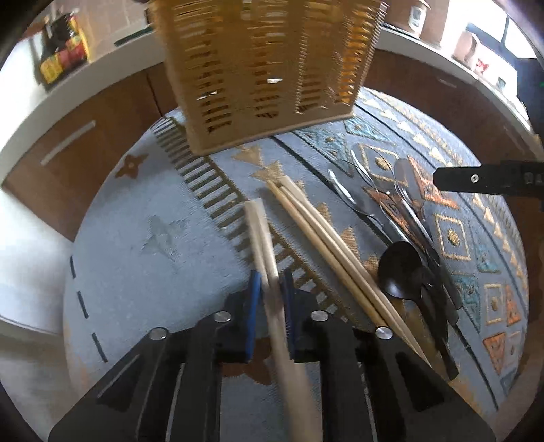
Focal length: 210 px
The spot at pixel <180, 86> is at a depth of 11.5 centimetres.
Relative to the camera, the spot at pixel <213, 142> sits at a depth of 17.4 centimetres.
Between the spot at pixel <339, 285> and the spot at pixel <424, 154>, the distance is 19.6 centimetres.
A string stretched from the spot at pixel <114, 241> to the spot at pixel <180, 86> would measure 13.6 centimetres.
